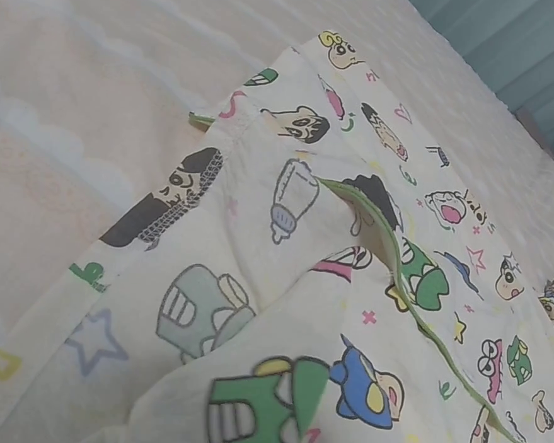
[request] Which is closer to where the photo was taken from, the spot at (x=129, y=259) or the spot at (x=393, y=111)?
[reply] The spot at (x=129, y=259)
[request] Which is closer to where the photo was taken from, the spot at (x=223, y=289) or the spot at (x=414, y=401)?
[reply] The spot at (x=223, y=289)
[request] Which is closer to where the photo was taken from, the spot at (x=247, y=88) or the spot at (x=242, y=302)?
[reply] The spot at (x=242, y=302)
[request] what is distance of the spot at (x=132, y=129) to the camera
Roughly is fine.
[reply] Around 15 cm
